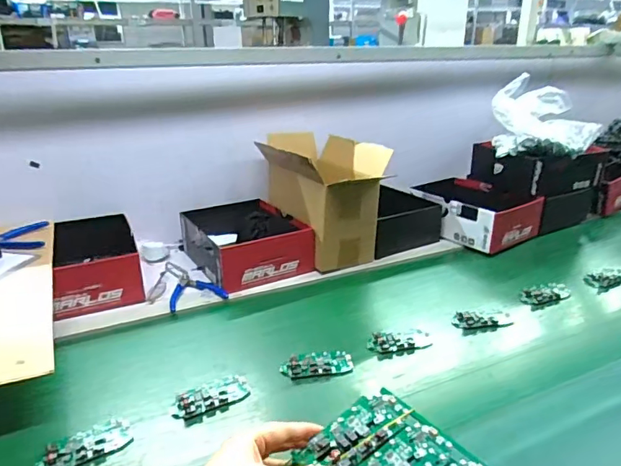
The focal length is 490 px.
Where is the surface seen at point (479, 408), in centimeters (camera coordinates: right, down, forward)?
(21.4, 22.3, 62.0)

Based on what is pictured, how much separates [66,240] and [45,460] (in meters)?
0.569

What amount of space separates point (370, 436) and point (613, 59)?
53.41 inches

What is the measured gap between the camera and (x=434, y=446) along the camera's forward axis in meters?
0.400

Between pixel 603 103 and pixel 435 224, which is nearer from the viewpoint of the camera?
pixel 435 224

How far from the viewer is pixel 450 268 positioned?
38.50 inches

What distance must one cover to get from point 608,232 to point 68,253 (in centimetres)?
116.6

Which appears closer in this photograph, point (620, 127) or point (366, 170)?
point (366, 170)

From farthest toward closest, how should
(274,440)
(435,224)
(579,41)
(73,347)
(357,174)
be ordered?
1. (579,41)
2. (435,224)
3. (357,174)
4. (73,347)
5. (274,440)

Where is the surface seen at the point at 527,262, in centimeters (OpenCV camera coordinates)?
(44.8, 6.1, 100.8)

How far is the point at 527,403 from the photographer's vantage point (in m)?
0.609

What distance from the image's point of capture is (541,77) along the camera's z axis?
123.0 centimetres

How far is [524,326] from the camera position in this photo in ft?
2.519

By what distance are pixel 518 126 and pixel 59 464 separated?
3.408 ft

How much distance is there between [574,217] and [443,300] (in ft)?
1.514

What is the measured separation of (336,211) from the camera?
87.1cm

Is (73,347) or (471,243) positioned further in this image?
(471,243)

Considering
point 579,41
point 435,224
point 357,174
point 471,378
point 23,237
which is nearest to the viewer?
point 471,378

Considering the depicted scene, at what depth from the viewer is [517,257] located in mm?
1016

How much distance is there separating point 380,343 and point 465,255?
0.394 metres

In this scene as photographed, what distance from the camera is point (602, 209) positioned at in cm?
113.3

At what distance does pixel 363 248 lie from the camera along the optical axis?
93.5cm

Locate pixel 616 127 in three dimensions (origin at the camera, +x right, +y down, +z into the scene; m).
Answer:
(0.881, -0.305, 1.408)
